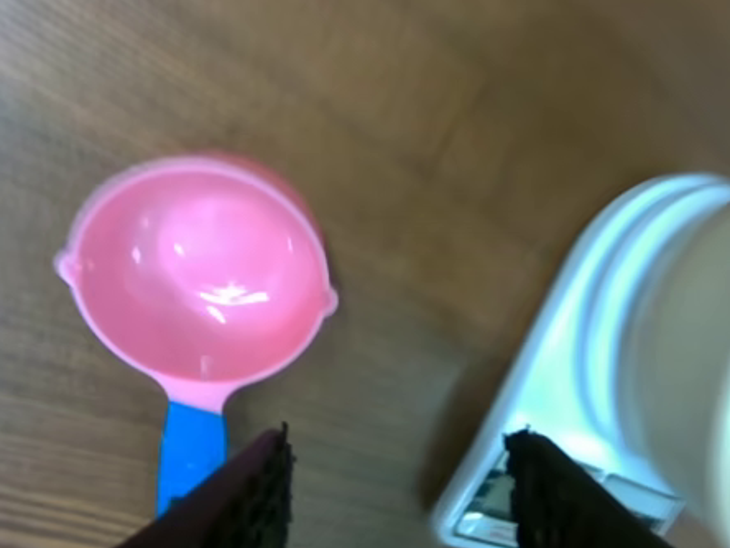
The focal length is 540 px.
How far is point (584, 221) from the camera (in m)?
0.263
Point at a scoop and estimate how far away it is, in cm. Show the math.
Position in the image: (193, 260)
Endpoints: (115, 353), (326, 265)
Span in pixels = √((326 - 115)² + (353 - 265)²) = 229 px
Physical span ≈ 6.8 cm
Depth = focal length · physical span / span in pixels = 540 · 6.8 / 229 = 16.0 cm
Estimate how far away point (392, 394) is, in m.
0.236
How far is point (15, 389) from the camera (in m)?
0.176
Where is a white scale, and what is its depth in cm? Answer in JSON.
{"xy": [559, 395], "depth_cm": 24.6}
